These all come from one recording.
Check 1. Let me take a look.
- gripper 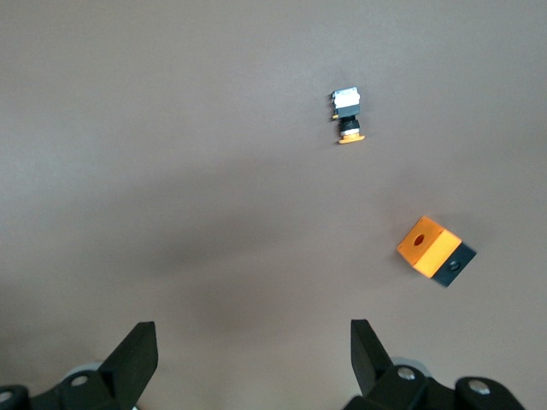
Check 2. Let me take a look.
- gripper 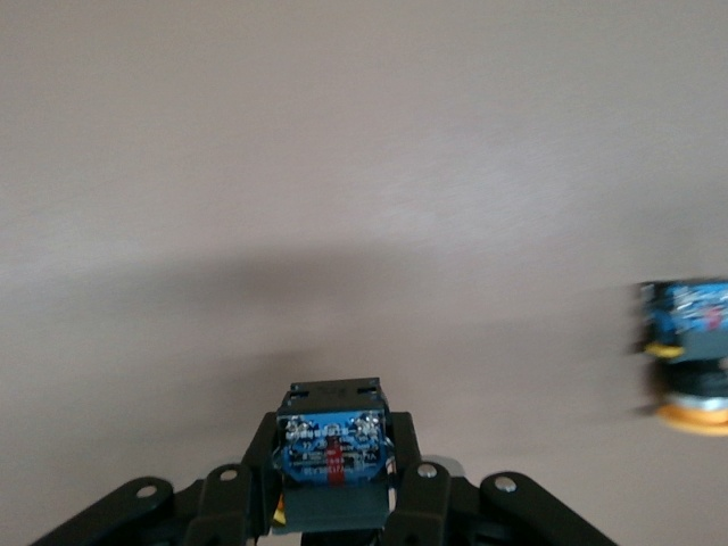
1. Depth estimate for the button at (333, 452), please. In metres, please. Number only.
0.131
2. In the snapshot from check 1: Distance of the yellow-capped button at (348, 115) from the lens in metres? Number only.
0.482
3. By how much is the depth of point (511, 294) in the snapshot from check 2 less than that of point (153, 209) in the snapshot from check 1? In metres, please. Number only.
0.298
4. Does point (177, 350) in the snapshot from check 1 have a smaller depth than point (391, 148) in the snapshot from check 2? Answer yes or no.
no
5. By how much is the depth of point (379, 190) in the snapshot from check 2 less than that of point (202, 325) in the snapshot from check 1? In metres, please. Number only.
0.357
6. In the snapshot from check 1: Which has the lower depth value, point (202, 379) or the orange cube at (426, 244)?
orange cube at (426, 244)
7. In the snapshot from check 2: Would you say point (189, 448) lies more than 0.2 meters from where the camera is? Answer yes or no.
yes
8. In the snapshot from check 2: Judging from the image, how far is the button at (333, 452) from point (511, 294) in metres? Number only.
0.153
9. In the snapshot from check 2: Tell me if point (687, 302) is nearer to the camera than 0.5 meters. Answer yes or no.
yes
